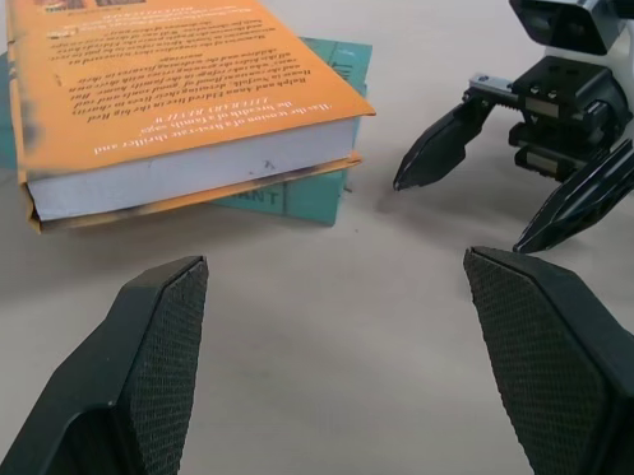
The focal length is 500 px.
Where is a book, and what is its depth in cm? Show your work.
Position in the image: (161, 89)
Edge pixels: (12, 109), (338, 77)
Size in pixels = sqrt((338 - 12)^2 + (109 - 77)^2) = 328 px
Real size ≈ 15.1 cm
Depth = focal length * real size / size in pixels = 500 * 15.1 / 328 = 23.0 cm
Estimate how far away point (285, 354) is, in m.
0.200
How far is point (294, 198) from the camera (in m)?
0.251
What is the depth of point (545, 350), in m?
0.073
